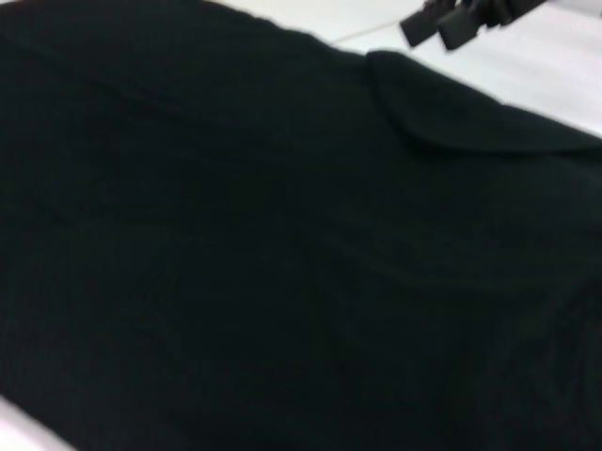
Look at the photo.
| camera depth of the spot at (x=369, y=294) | 0.312 m |
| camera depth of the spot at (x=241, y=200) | 0.371 m |
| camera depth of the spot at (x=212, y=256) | 0.325 m |
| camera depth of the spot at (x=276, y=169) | 0.409 m |
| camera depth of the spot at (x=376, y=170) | 0.417 m |
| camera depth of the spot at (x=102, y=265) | 0.316 m |
